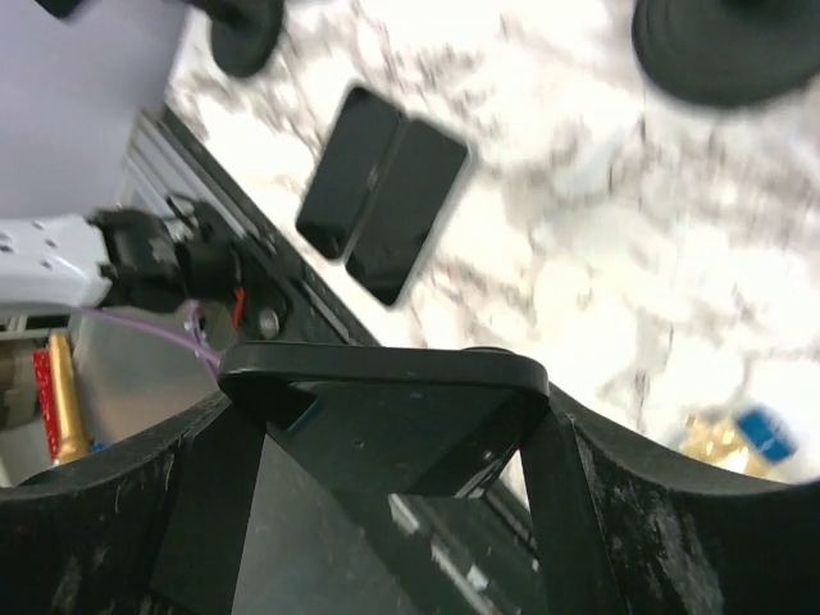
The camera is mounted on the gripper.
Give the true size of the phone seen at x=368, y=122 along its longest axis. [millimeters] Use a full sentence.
The length of the phone seen at x=368, y=122 is about 142 mm.
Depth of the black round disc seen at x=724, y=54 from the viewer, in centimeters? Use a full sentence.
The camera is separated from the black round disc seen at x=724, y=54 by 26.3 cm.
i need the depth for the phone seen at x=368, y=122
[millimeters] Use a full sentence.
The estimated depth of the phone seen at x=368, y=122 from the camera is 414 mm.
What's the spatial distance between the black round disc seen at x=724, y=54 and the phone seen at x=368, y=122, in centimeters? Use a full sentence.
The straight-line distance between the black round disc seen at x=724, y=54 and the phone seen at x=368, y=122 is 25.3 cm.
